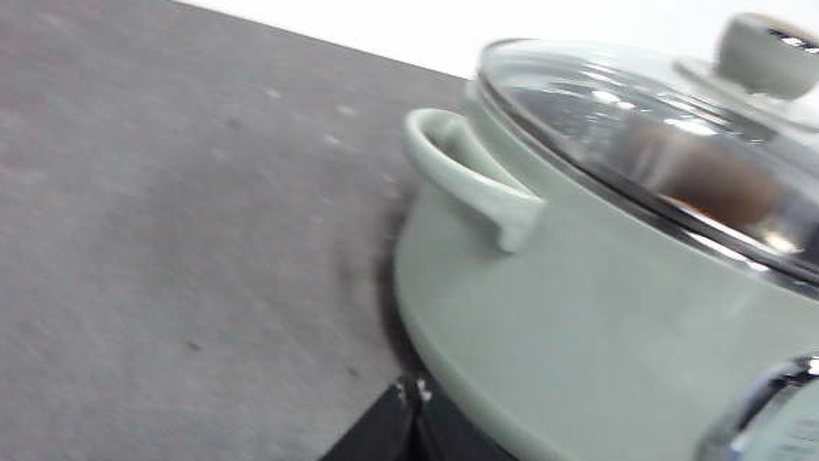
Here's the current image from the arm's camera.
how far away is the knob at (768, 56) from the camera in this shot 262 mm from the camera.
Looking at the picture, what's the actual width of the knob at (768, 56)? Maybe 42 mm.
